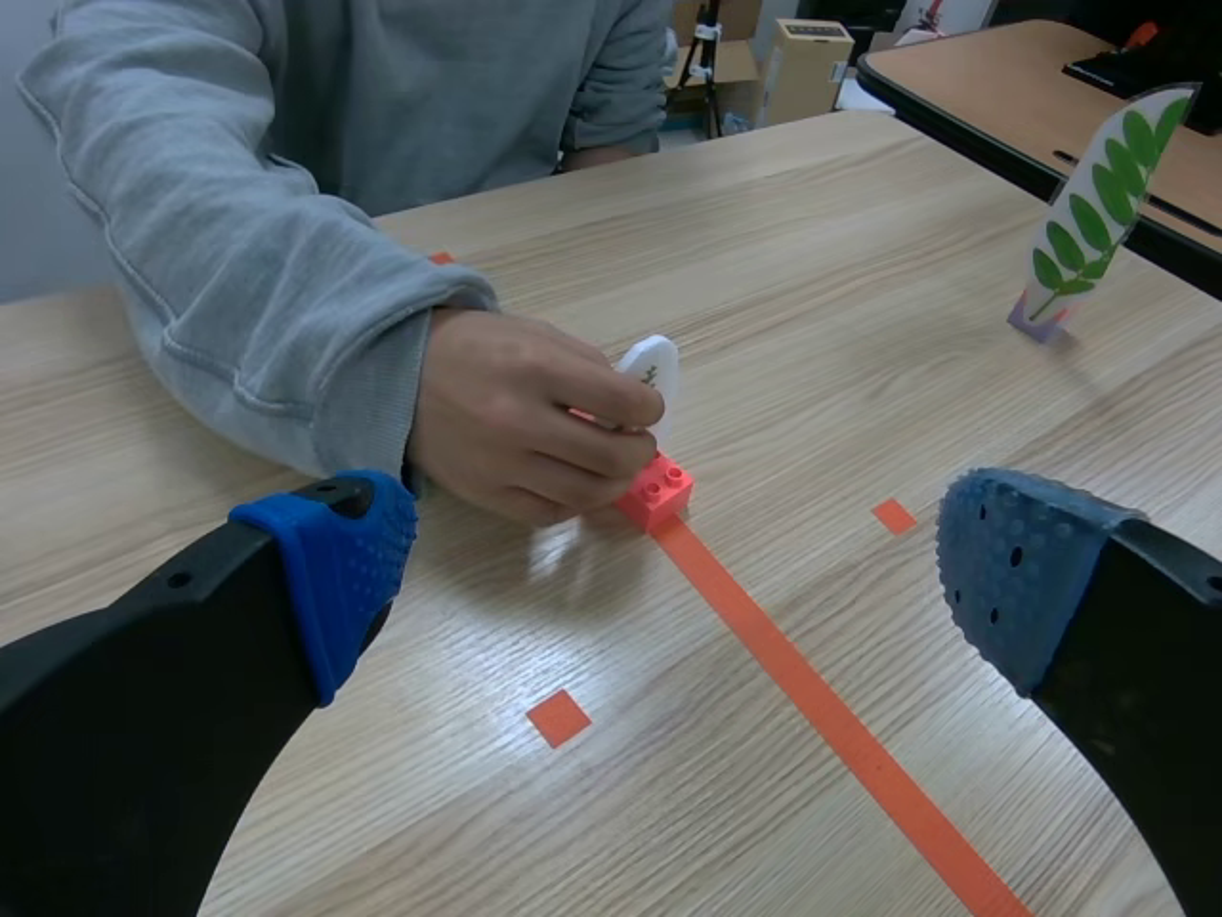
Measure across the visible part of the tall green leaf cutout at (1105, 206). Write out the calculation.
Actual size ~ 5.0 cm
Edge pixels: (1064, 181), (1134, 224)
Size in the image = sqrt((1134 - 1064)**2 + (224 - 181)**2) = 82 px
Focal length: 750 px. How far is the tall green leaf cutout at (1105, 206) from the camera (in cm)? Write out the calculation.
Depth = focal length * actual size / size in the image = 750 * 5.0 / 82 = 45.7 cm
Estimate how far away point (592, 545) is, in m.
0.382
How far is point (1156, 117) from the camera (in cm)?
42.5
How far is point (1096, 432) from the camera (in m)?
0.472
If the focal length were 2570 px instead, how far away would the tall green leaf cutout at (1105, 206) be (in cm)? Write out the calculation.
Depth = focal length * actual size / size in the image = 2570 * 5.0 / 82 = 156.7 cm
